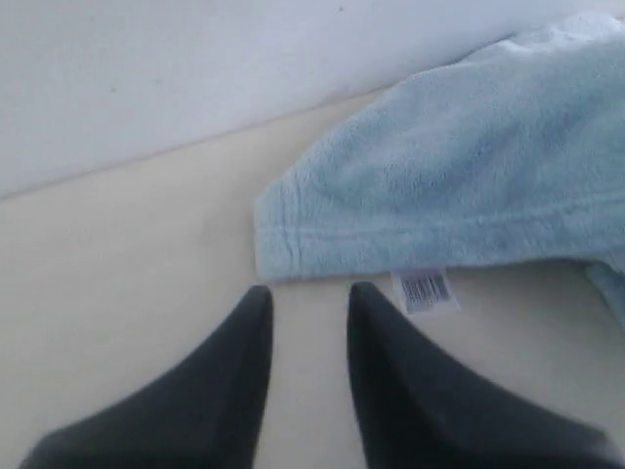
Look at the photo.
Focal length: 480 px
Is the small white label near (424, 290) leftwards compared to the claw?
nope
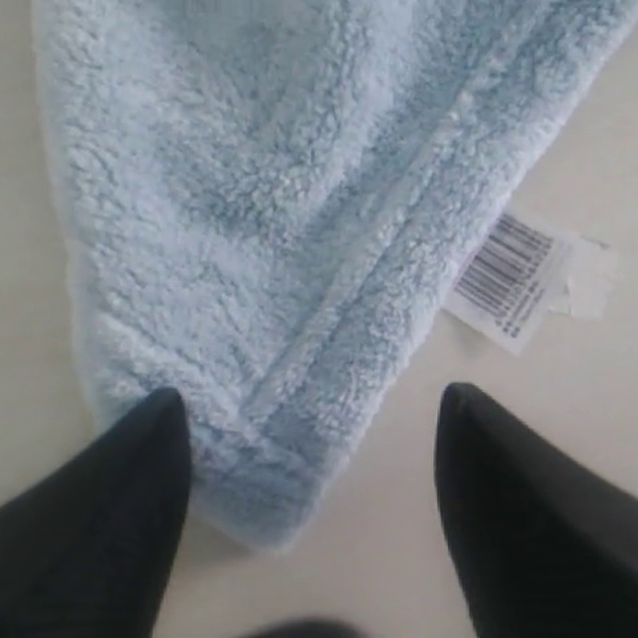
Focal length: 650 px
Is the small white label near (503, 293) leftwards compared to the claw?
nope
